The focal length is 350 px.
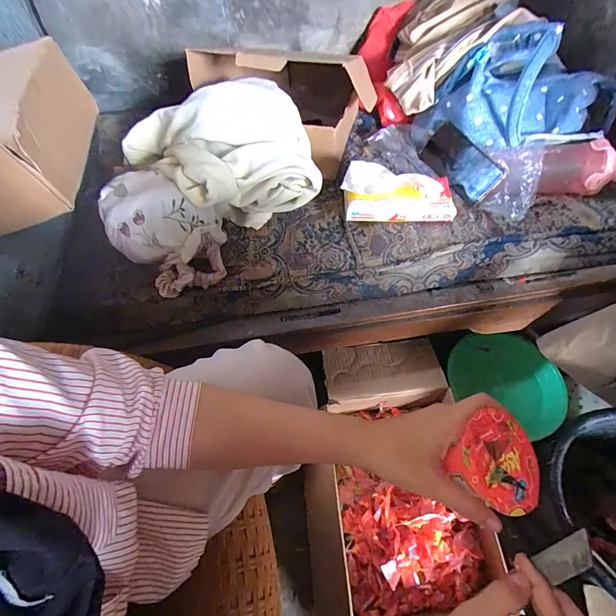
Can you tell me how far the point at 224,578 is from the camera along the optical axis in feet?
1.218

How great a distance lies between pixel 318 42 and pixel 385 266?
0.573m

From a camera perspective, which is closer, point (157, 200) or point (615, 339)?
point (157, 200)

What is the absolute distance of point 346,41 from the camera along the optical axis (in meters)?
0.786

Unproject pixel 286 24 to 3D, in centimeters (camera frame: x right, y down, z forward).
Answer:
(-4.5, -59.6, 73.4)

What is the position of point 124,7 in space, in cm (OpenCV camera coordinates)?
(-35.3, -57.6, 67.0)

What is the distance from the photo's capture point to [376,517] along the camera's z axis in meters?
0.579

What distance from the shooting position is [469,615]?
21.6 cm

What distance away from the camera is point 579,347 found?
59.6cm

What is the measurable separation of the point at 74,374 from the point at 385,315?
1.401ft

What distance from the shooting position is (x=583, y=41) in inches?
30.63

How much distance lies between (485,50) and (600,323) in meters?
0.490

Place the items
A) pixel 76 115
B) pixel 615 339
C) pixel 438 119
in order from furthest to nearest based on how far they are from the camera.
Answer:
pixel 438 119 > pixel 615 339 > pixel 76 115

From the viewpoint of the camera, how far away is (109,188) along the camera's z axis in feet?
1.618

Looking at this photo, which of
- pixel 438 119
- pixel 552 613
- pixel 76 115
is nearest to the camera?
pixel 552 613

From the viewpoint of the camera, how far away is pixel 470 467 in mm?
249

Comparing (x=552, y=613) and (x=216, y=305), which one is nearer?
(x=552, y=613)

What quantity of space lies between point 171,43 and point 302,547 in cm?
100.4

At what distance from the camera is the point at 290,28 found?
0.757 m

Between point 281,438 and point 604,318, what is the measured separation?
548 millimetres

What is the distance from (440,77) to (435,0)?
0.607ft

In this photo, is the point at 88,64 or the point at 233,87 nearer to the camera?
the point at 233,87

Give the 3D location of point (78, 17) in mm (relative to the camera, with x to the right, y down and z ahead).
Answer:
(-440, -558, 670)
